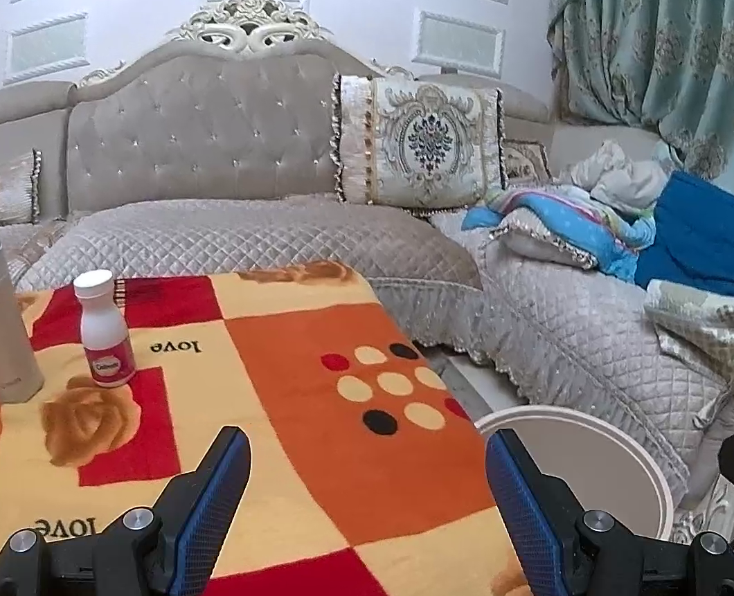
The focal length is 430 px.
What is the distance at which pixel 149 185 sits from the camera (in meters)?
1.448

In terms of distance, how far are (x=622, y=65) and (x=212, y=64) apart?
1.716 metres

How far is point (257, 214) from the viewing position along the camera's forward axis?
1.304 metres

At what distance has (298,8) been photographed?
1.559 metres

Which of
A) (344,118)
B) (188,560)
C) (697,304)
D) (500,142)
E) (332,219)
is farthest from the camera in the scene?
(500,142)

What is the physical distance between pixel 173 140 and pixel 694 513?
188.7 centimetres

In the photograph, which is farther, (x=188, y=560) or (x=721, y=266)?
(x=721, y=266)

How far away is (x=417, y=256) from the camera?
1.237 metres

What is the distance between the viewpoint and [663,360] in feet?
2.274

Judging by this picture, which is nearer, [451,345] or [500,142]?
[451,345]

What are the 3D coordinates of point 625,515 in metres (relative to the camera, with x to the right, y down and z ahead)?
(0.324, 0.263, 0.408)

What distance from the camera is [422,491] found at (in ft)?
0.937

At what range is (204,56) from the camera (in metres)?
1.434

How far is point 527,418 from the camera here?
0.492m

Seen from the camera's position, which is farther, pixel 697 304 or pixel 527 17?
pixel 527 17

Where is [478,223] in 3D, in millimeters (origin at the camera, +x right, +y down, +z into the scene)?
(391, -268, 1463)

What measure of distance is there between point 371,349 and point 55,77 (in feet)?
6.498

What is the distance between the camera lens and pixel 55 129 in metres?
1.324

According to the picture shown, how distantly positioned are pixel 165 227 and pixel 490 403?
3.541 ft

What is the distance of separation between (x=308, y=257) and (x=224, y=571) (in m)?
0.978

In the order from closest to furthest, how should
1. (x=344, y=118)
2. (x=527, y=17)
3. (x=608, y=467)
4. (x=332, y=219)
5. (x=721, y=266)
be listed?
(x=608, y=467), (x=721, y=266), (x=332, y=219), (x=344, y=118), (x=527, y=17)

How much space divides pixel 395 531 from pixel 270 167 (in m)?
1.500

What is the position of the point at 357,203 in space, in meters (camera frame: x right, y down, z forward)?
(-0.035, -0.353, 1.573)
